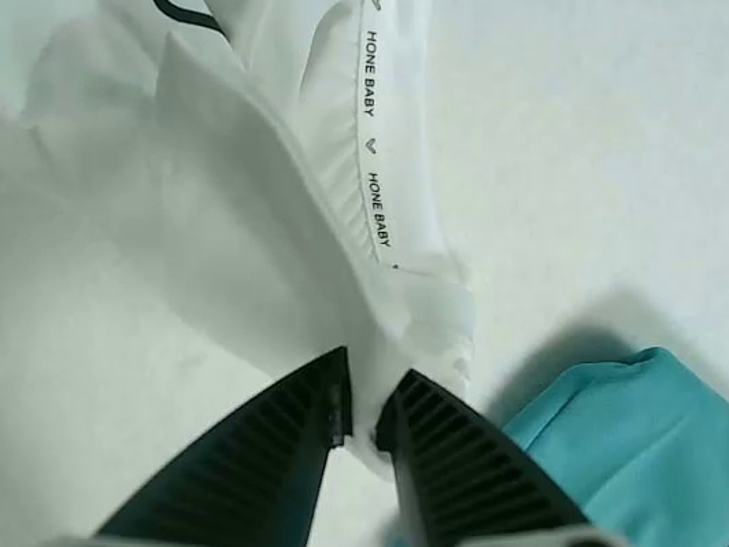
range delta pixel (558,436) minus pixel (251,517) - 0.15 m
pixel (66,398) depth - 0.24 m
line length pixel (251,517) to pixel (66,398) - 0.18 m
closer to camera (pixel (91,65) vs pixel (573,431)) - pixel (91,65)
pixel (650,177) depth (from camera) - 0.24 m
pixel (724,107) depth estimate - 0.23 m
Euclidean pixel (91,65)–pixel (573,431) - 0.21 m
